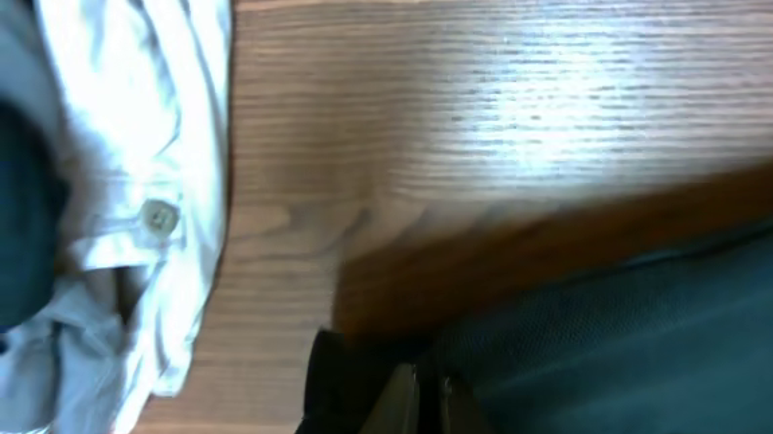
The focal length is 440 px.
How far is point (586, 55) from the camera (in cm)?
19.2
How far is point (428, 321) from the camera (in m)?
0.223
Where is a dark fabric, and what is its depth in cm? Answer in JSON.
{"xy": [31, 184], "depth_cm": 13.3}
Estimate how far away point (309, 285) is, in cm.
22.1
